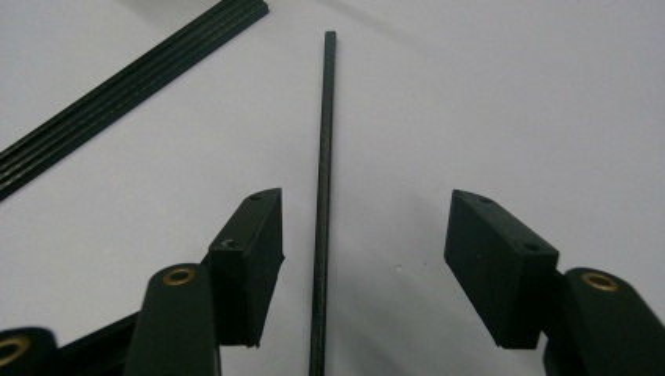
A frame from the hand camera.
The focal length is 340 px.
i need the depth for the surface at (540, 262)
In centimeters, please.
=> 6.6 cm
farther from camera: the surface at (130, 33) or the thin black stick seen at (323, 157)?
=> the surface at (130, 33)
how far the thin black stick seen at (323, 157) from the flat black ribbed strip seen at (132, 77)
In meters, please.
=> 0.115 m
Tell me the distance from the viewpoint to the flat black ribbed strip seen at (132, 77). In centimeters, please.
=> 18.1 cm
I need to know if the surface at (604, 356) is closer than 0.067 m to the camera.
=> yep
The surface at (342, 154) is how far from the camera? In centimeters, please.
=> 15.6 cm
